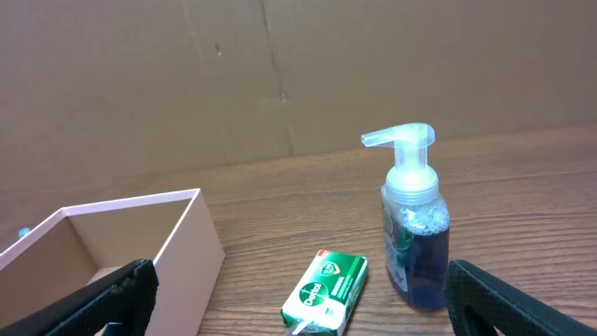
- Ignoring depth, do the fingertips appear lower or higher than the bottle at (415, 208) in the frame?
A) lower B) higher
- A
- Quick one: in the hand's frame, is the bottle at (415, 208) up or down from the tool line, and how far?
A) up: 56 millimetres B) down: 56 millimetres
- B
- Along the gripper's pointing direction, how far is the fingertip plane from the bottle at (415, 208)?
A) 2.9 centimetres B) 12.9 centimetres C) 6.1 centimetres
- B
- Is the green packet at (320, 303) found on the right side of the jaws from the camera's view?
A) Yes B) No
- A
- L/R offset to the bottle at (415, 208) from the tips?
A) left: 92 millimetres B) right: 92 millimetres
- B
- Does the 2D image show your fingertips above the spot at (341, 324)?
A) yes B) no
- A
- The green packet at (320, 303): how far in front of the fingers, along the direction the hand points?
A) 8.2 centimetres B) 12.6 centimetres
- B
